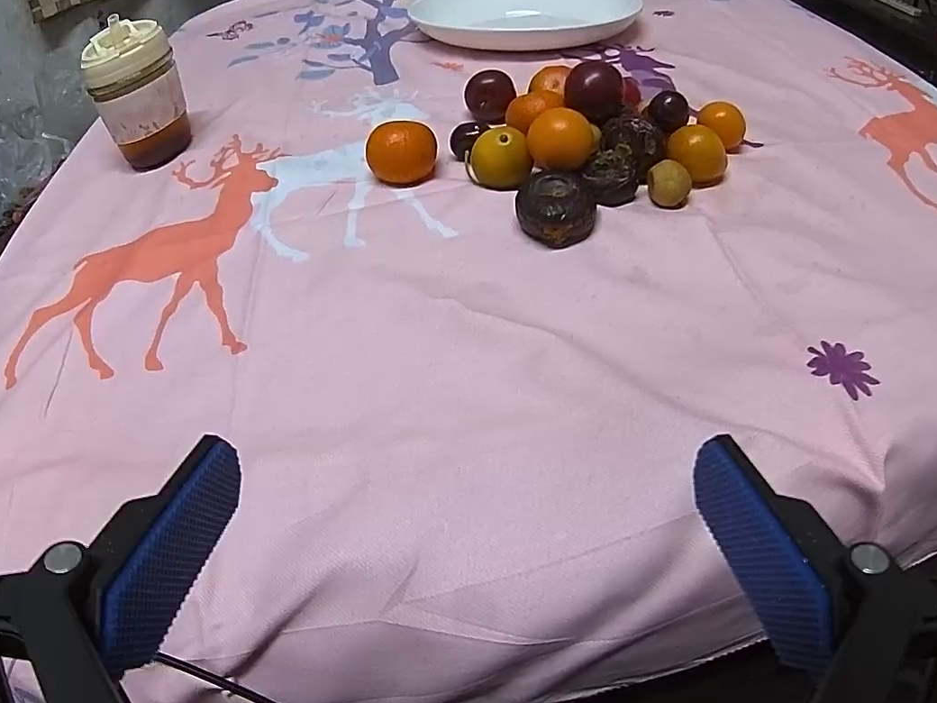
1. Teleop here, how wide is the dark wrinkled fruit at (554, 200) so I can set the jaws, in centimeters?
4.2 centimetres
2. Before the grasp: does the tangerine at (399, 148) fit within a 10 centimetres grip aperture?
Yes
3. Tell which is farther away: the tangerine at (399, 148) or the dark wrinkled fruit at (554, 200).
The tangerine
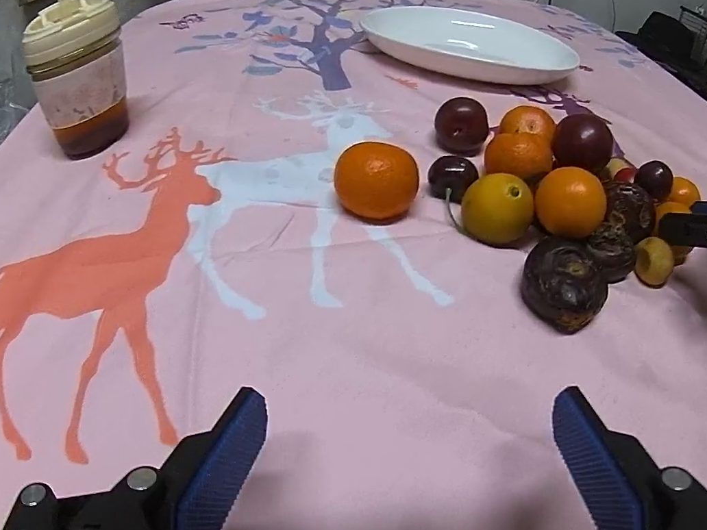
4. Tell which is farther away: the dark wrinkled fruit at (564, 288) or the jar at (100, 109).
The jar
